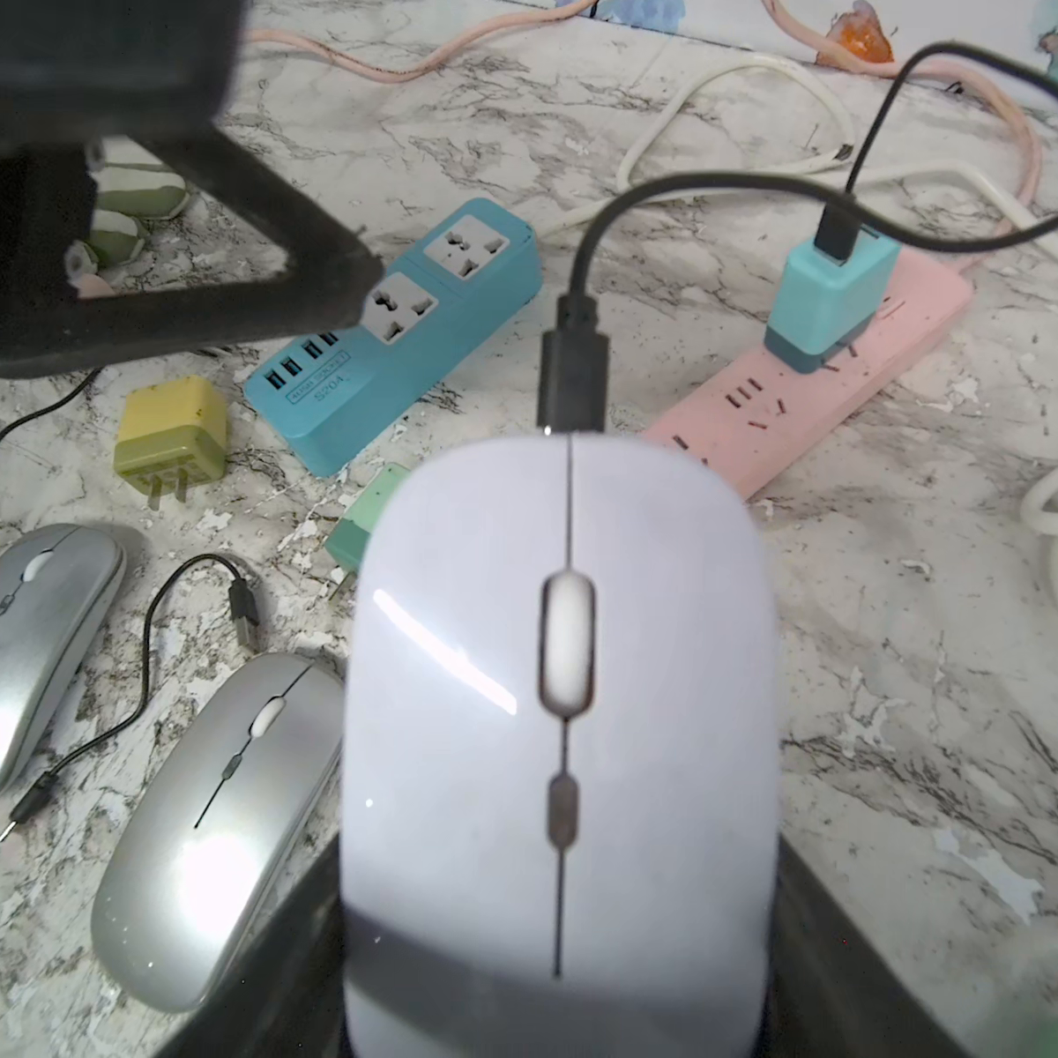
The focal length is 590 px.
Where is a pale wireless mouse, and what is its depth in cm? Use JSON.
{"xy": [562, 747], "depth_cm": 6.8}
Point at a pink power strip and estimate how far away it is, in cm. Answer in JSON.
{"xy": [761, 409], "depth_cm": 24.4}
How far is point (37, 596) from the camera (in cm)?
24.5
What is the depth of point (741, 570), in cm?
7.3
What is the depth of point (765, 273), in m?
0.312
